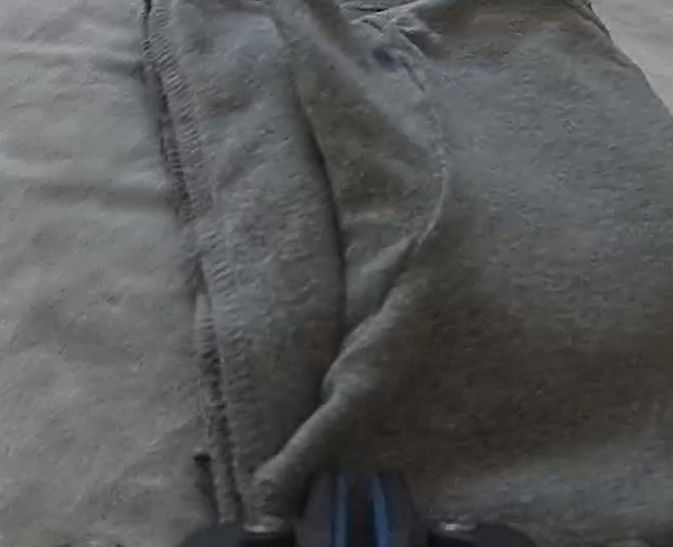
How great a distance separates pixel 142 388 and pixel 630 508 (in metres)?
0.12

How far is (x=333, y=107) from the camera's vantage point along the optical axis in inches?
7.71

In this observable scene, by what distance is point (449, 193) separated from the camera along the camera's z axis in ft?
0.63

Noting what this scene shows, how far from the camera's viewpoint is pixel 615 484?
0.17 meters

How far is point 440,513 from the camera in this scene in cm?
16.1

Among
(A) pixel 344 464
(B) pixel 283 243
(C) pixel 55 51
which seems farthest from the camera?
(C) pixel 55 51

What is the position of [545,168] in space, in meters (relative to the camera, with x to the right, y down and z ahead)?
(0.062, -0.032, 0.228)

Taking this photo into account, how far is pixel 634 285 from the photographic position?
0.20 metres

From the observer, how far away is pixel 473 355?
0.576 feet

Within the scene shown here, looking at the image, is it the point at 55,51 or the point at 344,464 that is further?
the point at 55,51

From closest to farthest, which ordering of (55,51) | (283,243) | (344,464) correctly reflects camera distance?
(344,464) < (283,243) < (55,51)

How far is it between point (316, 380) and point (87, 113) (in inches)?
4.32

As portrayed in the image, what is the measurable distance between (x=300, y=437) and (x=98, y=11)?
17.1 cm

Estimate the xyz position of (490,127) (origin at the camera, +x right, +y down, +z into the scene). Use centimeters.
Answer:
(4.8, -4.6, 23.8)

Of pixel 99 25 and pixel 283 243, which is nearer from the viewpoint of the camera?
pixel 283 243

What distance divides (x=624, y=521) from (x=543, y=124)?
0.13 metres

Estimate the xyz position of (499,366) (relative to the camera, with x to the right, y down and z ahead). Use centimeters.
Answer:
(3.7, 2.1, 17.7)

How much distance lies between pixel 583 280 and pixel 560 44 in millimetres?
115

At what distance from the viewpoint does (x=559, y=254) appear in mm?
200

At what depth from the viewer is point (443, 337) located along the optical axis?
0.571 ft

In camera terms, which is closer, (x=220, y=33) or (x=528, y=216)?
(x=528, y=216)

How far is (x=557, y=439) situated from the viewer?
177 mm
